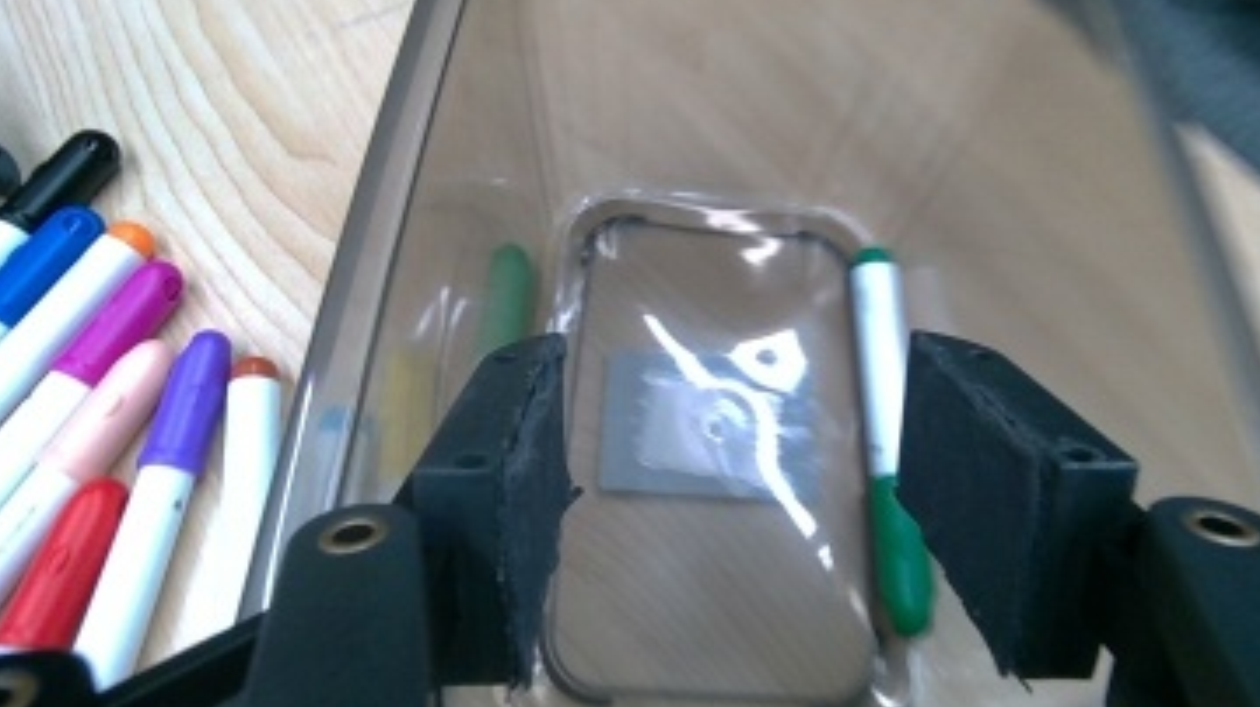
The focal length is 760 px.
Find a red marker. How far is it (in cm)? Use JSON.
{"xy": [50, 600], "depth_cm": 20.3}
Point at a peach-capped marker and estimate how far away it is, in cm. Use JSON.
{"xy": [96, 432], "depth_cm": 22.4}
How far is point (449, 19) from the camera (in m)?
0.159
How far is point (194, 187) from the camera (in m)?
0.286
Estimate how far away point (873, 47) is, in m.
0.246
